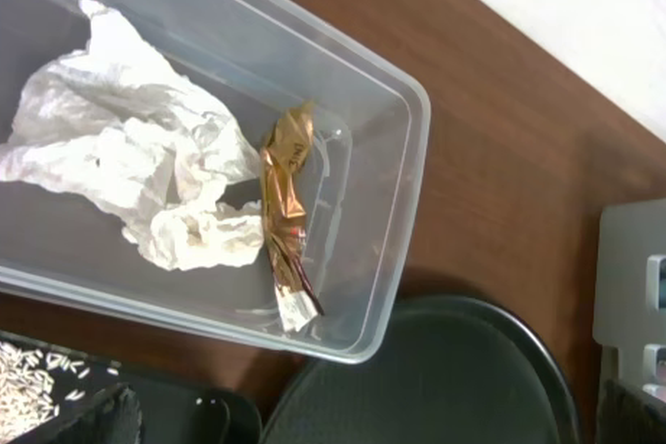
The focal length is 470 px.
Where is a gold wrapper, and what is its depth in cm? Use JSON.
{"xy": [289, 141], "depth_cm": 32.9}
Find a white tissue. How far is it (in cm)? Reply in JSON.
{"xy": [119, 126], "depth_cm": 26.3}
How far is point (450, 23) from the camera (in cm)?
48.3
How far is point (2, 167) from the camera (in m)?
0.259
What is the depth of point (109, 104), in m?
0.289
